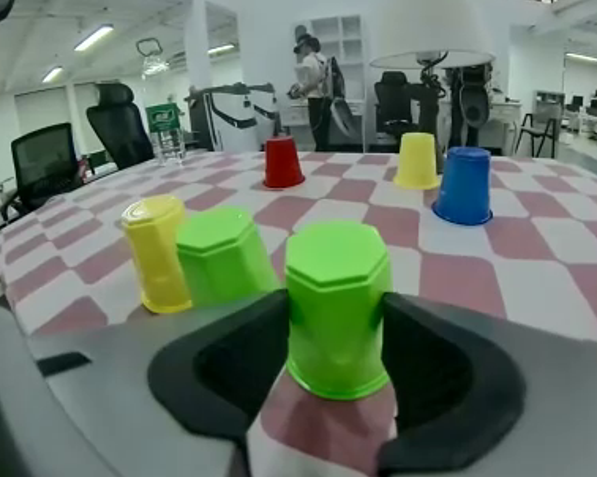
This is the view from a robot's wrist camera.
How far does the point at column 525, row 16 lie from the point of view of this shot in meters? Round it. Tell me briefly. The point at column 525, row 16 sits about 1.9 meters away.
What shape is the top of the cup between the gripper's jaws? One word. Octagon
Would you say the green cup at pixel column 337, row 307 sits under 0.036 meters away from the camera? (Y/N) N.
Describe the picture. A gripper is around a green cup on a checkered table with other colourful upside-down cups, in a room with office chairs and a person in the background.
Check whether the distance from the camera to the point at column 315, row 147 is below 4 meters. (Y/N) Y.
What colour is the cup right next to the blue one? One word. Yellow
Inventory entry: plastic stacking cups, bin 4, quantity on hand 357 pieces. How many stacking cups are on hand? 357 pieces
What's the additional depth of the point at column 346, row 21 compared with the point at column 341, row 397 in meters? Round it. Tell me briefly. Approximately 2.1 meters.
